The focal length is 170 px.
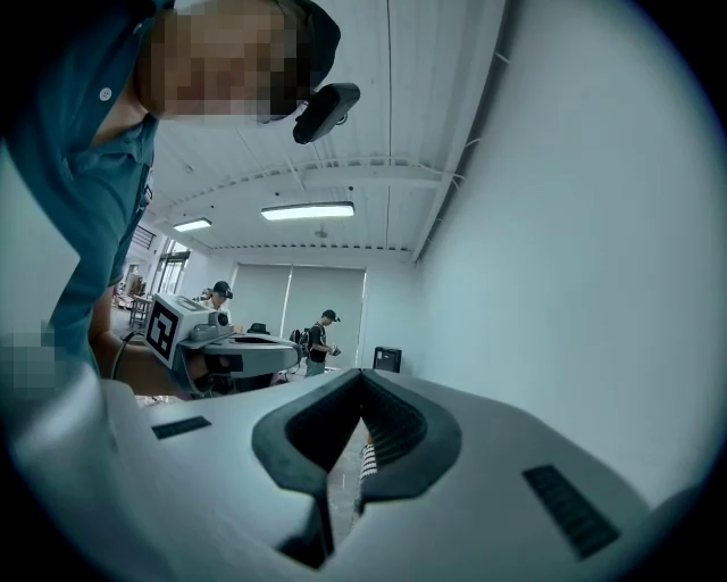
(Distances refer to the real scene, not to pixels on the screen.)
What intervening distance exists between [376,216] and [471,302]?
1.784m

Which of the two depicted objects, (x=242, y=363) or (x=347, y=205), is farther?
(x=347, y=205)

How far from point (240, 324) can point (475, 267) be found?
184.33 inches

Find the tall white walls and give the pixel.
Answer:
[568,274]

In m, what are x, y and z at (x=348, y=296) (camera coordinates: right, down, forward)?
(-0.327, 0.197, 3.452)

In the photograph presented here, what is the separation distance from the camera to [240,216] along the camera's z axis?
2512 millimetres

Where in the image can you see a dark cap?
[327,315]

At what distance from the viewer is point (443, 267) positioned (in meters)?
1.971

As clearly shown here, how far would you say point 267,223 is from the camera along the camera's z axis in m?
2.741

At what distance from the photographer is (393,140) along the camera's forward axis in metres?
1.259

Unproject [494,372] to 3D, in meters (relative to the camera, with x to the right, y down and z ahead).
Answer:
(0.781, 0.515, 0.816)

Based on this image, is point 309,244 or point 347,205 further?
point 309,244

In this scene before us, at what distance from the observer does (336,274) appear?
359.0 centimetres

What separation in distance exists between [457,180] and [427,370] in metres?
2.371

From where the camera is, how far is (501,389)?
71.6 cm

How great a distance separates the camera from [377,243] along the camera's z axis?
321.8cm

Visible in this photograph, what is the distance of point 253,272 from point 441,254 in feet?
13.643

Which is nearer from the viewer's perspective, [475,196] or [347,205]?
[475,196]

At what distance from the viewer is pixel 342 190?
1944mm
